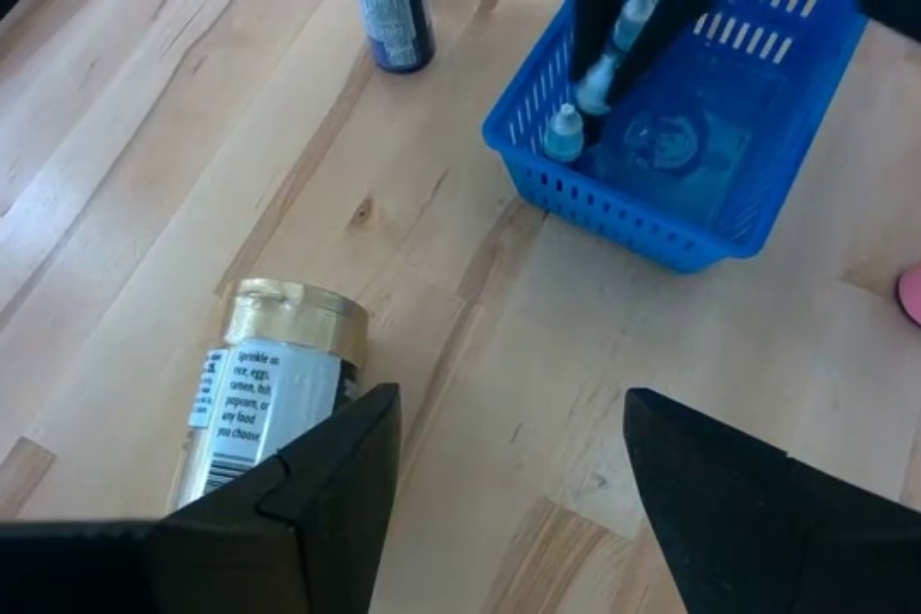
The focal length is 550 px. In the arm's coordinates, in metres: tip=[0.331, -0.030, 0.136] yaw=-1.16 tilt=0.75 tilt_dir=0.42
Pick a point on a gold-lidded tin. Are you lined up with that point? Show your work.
Gold-lidded tin: pixel (273, 401)
Going straight down, the gripper lands at: (493, 479)
Error right in the image ≈ -0.077 m
Error up in the image ≈ 0.019 m
Image right, in the arm's axes = (cos(yaw), sin(yaw)) = (cos(-1.16), sin(-1.16)) = (0.399, -0.917)
Image up, in the arm's axes = (-sin(yaw), cos(yaw)) = (0.917, 0.399)
Move = error right × image right + error up × image up = -0.077 × (0.399, -0.917) + 0.019 × (0.917, 0.399) = (-0.013, 0.078) m
Goal = tip + move = (0.331, -0.030) + (-0.013, 0.078) = (0.318, 0.048) m
Length of the move = √((-0.013)² + 0.078²) = 0.079 m
Lined up (within 0.02 m)? 0.079 ≥ 0.02, so no
